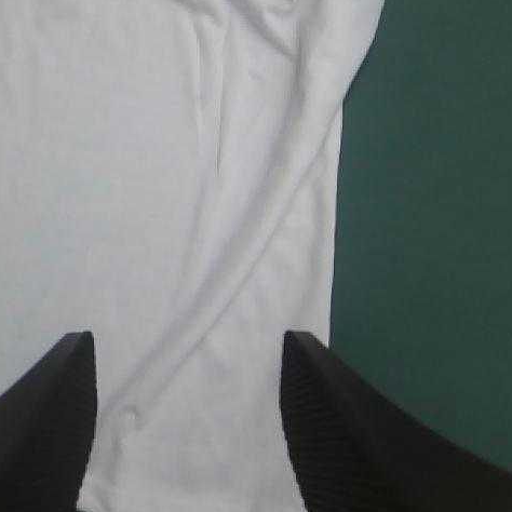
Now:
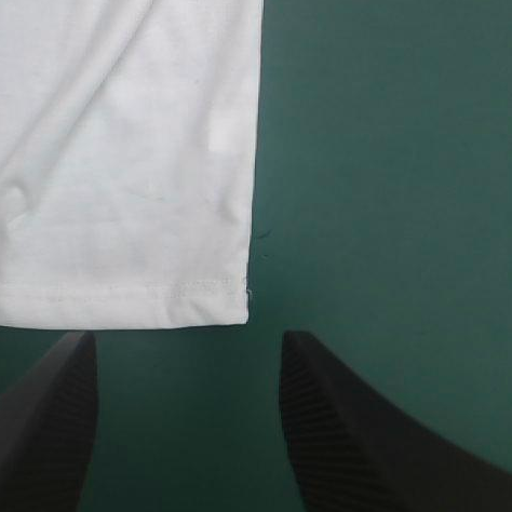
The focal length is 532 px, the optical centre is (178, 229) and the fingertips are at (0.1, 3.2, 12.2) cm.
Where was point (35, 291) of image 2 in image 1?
[139, 496]
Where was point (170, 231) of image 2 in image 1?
[251, 458]
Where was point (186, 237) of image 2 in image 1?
[265, 464]
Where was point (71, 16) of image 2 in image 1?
[182, 275]
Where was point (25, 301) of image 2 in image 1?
[130, 504]
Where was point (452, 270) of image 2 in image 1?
out of view
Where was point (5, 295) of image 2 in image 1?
[115, 497]
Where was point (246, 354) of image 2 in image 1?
out of view
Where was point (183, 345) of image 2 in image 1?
out of view
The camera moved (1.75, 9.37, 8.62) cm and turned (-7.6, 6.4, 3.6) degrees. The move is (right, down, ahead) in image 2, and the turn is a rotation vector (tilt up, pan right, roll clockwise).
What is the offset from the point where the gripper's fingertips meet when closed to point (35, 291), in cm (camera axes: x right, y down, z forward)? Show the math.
In image 1: (139, 496)
Lens distortion: small
Without the rotation = (139, 496) rotated by (7.6, -6.4, -3.6) degrees = (96, 419)
Disparity in y = 419 − 291 = 128 px
Pixels from centre = 419 − 229 = 190 px
Depth = (focal length × move down − pixels from centre × move ahead) ÷ disparity = (532 × 9.37 − 190 × 8.62) ÷ 128 = (4984.84 − 1637.8) ÷ 128 = 3347.04 ÷ 128 = 26.1 cm
Right of the camera = (x − centre x) × depth ÷ focal length = (35 − 178) × 26.1 ÷ 532 = -7.0 cm
Down from the camera = (y − centre y) × depth ÷ focal length = (291 − 229) × 26.1 ÷ 532 = 3.0 cm
From the fingertips = (right, down, depth) − fingertips = (-7.0, 3.0, 26.1) − (0.1, 3.2, 12.2) = (-7.1, -0.2, 13.9) cm
Is that point where the fingertips would close? no
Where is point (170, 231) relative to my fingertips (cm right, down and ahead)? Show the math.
In image 1: (251, 458)
Lens distortion: small
Without the rotation = (251, 458) rotated by (7.6, -6.4, -3.6) degrees = (200, 374)
Disparity in y = 374 − 231 = 143 px
Pixels from centre = 374 − 229 = 145 px
Depth = (focal length × move down − pixels from centre × move ahead) ÷ disparity = (532 × 9.37 − 145 × 8.62) ÷ 143 = (4984.84 − 1249.9) ÷ 143 = 3734.94 ÷ 143 = 26.1 cm
Right of the camera = (x − centre x) × depth ÷ focal length = (170 − 178) × 26.1 ÷ 532 = -0.4 cm
Down from the camera = (y − centre y) × depth ÷ focal length = (231 − 229) × 26.1 ÷ 532 = 0.1 cm
From the fingertips = (right, down, depth) − fingertips = (-0.4, 0.1, 26.1) − (0.1, 3.2, 12.2) = (-0.5, -3.1, 13.9) cm
Is that point where the fingertips would close? no
